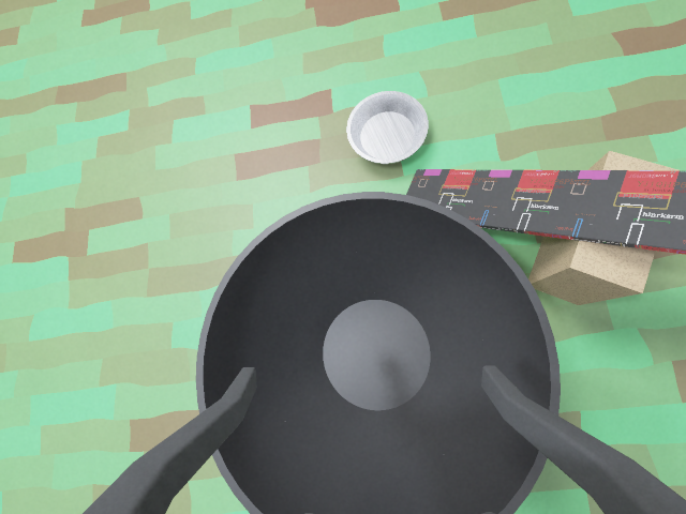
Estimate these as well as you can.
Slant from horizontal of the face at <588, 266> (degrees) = 0°
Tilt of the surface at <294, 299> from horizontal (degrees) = 57°
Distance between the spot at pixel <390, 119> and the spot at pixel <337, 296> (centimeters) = 19.2 cm
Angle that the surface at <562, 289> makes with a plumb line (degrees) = 0°
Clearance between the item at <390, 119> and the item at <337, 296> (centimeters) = 9.1 cm
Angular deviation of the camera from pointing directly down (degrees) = 16°
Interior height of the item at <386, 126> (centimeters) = 1.6 cm
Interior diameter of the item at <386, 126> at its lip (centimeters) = 7.2 cm
